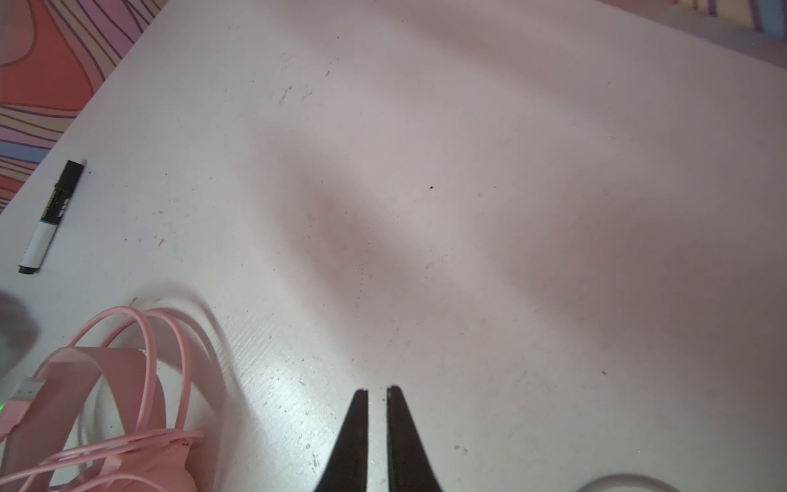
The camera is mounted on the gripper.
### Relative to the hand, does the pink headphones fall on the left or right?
Left.

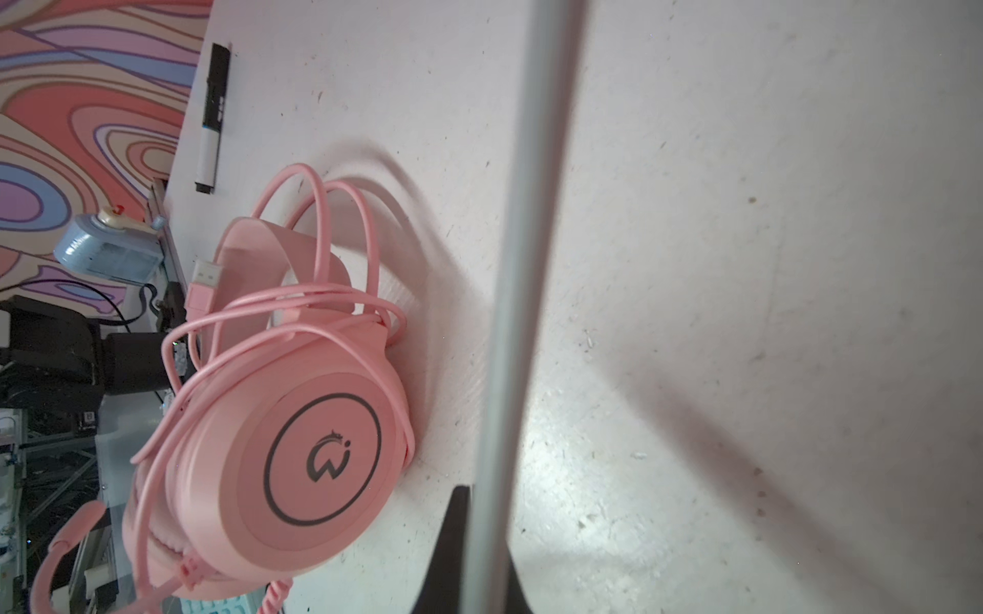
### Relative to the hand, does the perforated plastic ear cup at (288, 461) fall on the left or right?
Left.

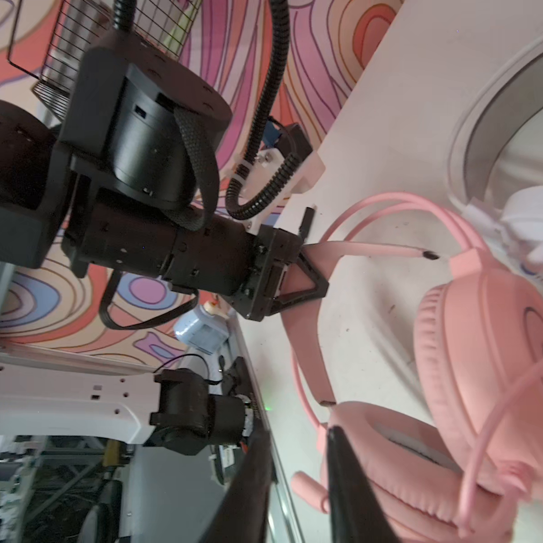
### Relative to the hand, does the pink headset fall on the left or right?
Right.

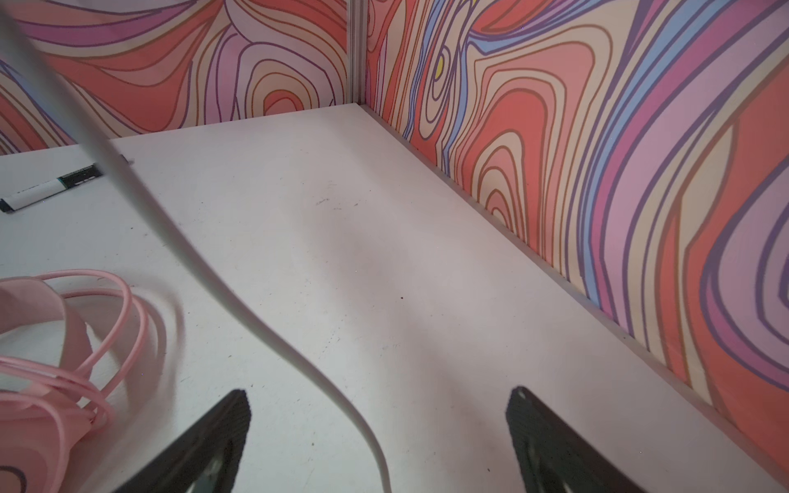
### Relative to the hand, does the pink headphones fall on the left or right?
Left.

